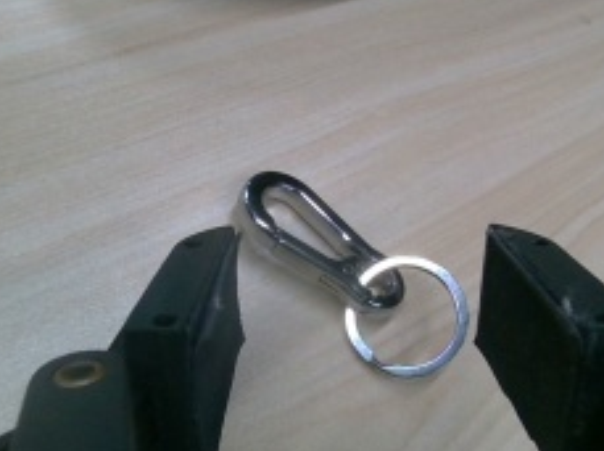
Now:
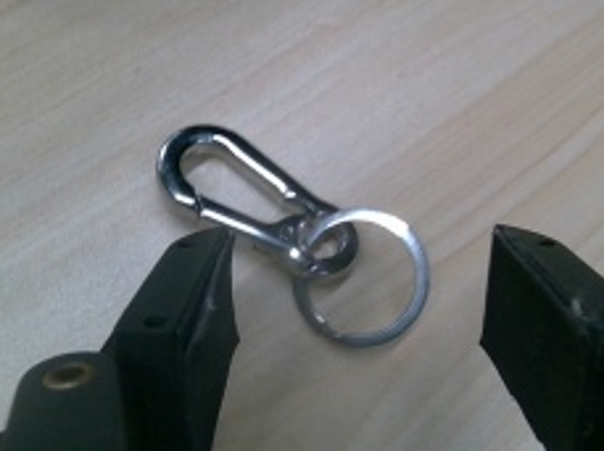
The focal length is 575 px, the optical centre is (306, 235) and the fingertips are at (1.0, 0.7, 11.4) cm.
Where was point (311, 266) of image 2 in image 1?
[368, 300]
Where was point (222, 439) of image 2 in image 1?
out of view
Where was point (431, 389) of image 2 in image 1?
[460, 425]
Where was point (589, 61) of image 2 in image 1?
[571, 175]
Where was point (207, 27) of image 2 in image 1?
[278, 98]
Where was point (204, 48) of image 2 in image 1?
[276, 114]
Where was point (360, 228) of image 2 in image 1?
[406, 274]
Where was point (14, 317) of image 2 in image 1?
[91, 316]
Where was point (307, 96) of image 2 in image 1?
[357, 166]
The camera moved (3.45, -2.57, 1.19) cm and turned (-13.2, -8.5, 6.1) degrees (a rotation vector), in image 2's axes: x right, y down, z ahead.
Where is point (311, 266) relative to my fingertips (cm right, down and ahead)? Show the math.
Match in image 1: (368, 300)
Lens distortion: small
Without the rotation = (368, 300) rotated by (13.2, 8.5, -6.1) degrees = (456, 155)
Shift in x = 456 - 311 = 145 px
Pixels from centre = 456 - 306 = 150 px
Depth = (focal length * move right - pixels from centre * move ahead) / shift = (575 * 3.45 - 150 * 1.19) / 145 = (1983.75 - 178.5) / 145 = 1805.25 / 145 = 12.4 cm
Right of the camera = (x - centre x) * depth / focal length = (311 - 306) * 12.4 / 575 = 0.1 cm
Down from the camera = (y - centre y) * depth / focal length = (266 - 235) * 12.4 / 575 = 0.7 cm
From the fingertips = (right, down, depth) - fingertips = (0.1, 0.7, 12.4) - (1.0, 0.7, 11.4) = (-0.9, 0.0, 1.0) cm
Between the fingers? maybe
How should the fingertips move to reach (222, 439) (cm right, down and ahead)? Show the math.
Match in image 1: out of view, so can't triangulate
Depth: about 12.2 cm
Right of the camera = (x - centre x) * depth / focal length = (222 - 306) * 12.2 / 575 = -1.8 cm
Down from the camera = (y - centre y) * depth / focal length = (439 - 235) * 12.2 / 575 = 4.3 cm
From the fingertips = (right, down, depth) - fingertips = (-1.8, 4.3, 12.2) - (1.0, 0.7, 11.4) = (-2.8, 3.6, 0.8) cm
Between the fingers? no
